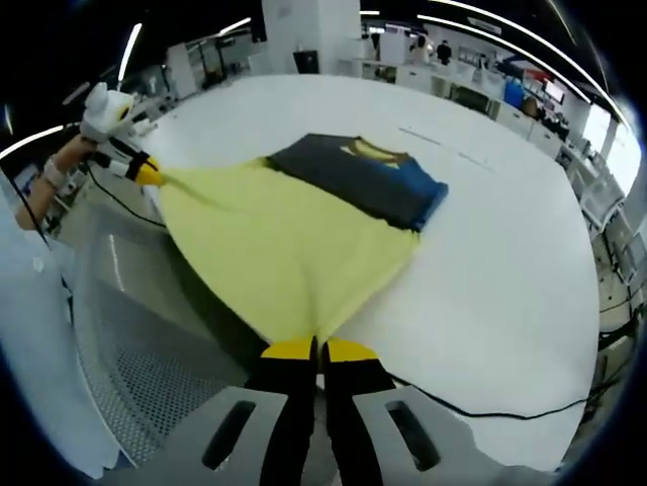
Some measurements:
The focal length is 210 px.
For this photo, is the spot at pixel (257, 390) or the spot at pixel (365, 342) closer to the camera?
the spot at pixel (257, 390)
For this photo, is the spot at pixel (180, 115) or the spot at pixel (308, 151) closer to the camera?
the spot at pixel (308, 151)
For this photo, is the spot at pixel (361, 208) or the spot at pixel (254, 342) closer to the camera?
the spot at pixel (254, 342)
Need depth of the spot at pixel (372, 187) from the camera.
32.3cm
If you measured straight from the spot at pixel (372, 187) to the spot at pixel (257, 390) with a ruler, what would you get?
31.4cm
Please give distance of the spot at pixel (361, 208) from the spot at pixel (365, 342).
17.8cm
